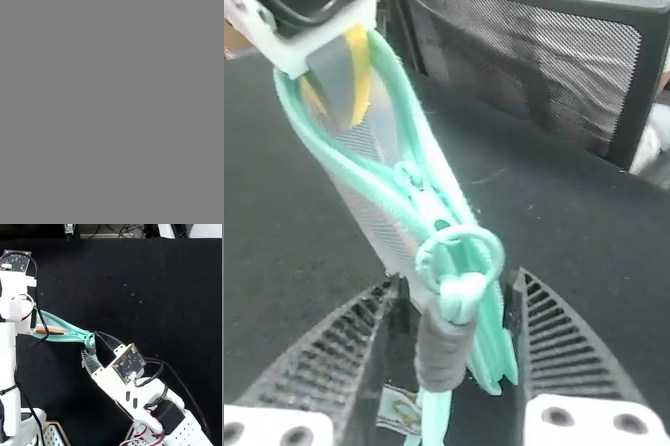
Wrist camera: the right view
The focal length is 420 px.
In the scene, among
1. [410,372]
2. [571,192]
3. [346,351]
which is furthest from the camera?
[571,192]

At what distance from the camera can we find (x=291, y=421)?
7.4 centimetres

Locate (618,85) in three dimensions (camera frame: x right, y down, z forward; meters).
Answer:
(0.208, -0.167, 0.514)

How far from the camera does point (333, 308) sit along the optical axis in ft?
1.012

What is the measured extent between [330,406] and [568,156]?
44.8cm

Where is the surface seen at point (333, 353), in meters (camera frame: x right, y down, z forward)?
(-0.025, 0.029, 0.094)

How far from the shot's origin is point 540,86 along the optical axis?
0.600 meters

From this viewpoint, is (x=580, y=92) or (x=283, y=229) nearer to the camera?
(x=283, y=229)

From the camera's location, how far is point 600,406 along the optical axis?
0.259 ft

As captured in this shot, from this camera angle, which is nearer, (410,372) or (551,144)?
(410,372)

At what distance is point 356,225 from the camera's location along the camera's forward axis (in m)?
0.374

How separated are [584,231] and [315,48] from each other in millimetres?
313

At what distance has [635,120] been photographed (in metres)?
0.526

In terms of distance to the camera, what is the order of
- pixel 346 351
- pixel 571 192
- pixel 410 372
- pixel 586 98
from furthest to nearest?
1. pixel 586 98
2. pixel 571 192
3. pixel 410 372
4. pixel 346 351

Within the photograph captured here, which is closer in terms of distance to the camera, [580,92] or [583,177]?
[583,177]

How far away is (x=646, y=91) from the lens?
1.625ft

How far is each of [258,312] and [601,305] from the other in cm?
25.6

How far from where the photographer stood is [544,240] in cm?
38.0

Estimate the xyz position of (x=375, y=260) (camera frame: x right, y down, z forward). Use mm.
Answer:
(-58, 31, 345)

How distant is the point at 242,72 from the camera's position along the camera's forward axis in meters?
0.581

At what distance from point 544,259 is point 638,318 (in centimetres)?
8.4

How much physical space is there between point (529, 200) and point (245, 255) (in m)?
0.261

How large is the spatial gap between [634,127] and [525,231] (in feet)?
0.836
